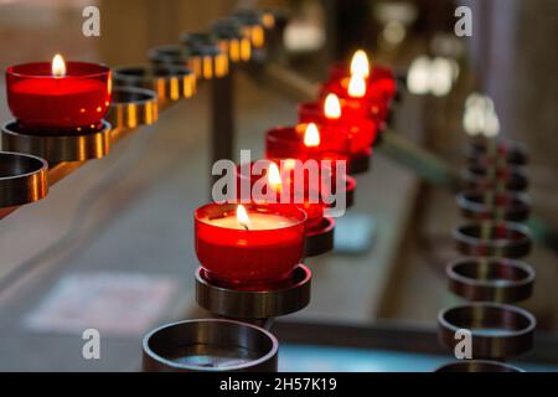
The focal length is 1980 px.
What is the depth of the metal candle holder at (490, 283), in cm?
139.2
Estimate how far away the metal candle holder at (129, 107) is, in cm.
130.0
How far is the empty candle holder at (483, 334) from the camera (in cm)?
126.5
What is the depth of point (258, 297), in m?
1.064
